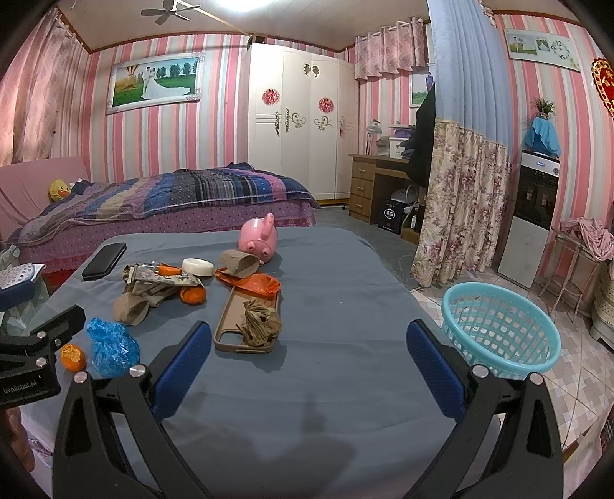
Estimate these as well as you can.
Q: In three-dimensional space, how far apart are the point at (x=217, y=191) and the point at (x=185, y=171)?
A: ~1.70 m
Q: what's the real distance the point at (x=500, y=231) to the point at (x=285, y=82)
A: ~2.77 m
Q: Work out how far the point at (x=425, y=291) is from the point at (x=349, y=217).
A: ~1.60 m
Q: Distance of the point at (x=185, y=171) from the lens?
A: ~2.47 m
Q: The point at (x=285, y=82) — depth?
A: ~2.31 m
